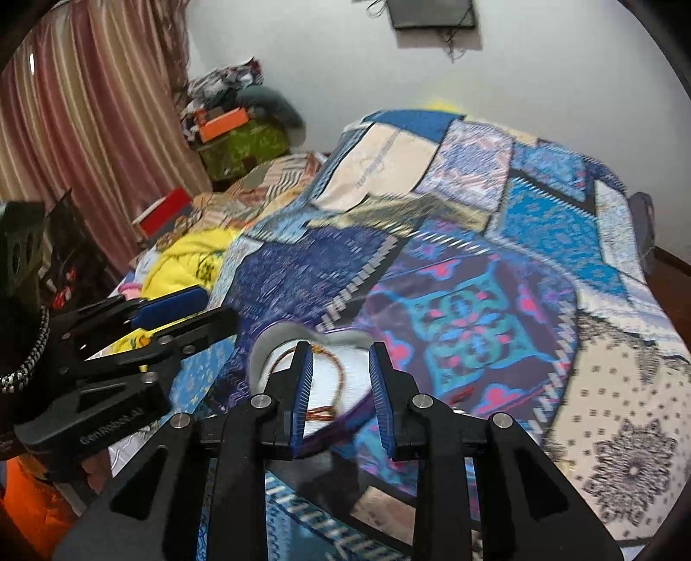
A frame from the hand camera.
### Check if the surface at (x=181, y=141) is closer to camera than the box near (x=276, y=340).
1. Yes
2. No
2

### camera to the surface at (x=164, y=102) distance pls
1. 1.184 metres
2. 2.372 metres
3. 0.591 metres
1

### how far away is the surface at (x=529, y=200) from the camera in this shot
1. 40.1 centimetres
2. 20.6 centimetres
1

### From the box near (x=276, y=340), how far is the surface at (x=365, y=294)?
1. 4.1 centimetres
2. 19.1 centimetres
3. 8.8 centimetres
3

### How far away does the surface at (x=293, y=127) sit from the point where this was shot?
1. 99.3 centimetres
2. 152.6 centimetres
2

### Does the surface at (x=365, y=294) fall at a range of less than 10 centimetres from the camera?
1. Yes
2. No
2

